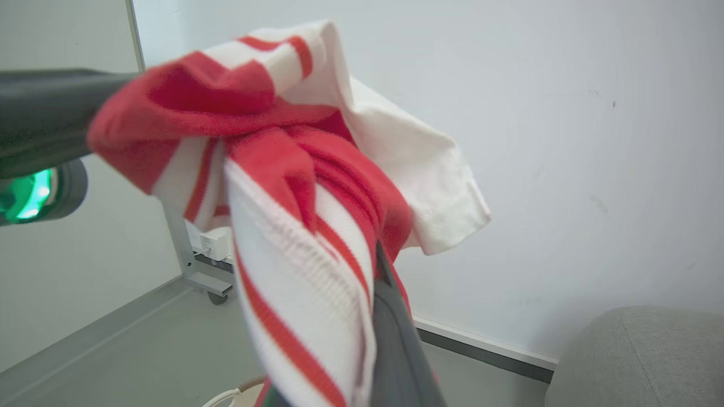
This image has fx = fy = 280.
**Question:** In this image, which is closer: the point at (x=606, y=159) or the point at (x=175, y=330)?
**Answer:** I'd say the point at (x=606, y=159).

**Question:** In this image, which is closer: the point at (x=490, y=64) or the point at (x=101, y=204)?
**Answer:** I'd say the point at (x=490, y=64).

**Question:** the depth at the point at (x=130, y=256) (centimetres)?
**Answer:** Looks like 75.9 centimeters.

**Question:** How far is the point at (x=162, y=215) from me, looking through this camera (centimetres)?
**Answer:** I'd estimate 81.2 centimeters.

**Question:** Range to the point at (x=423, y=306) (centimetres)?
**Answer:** Roughly 71.2 centimeters from the viewpoint.

